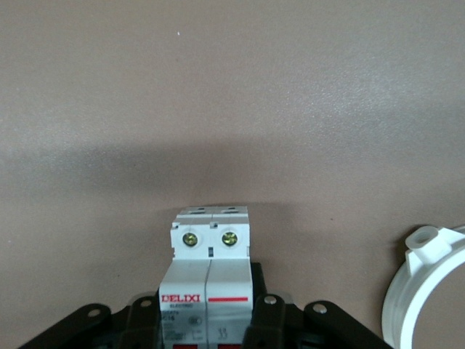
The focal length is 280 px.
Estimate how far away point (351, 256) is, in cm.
16.6
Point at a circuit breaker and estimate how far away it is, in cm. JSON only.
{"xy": [205, 286], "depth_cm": 10.7}
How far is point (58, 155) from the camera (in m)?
0.166
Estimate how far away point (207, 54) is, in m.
0.154
